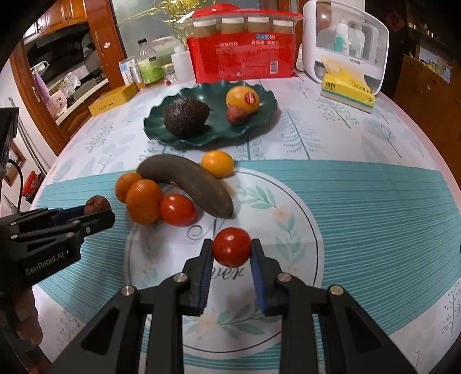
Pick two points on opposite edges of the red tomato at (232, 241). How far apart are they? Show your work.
Real size ≈ 2.7 cm
Edge pixels: (227, 267), (235, 227)
Size in pixels = sqrt((235 - 227)^2 + (267 - 227)^2) = 41 px
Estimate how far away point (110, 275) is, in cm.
14.7
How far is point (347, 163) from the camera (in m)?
0.203
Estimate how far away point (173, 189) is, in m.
0.204
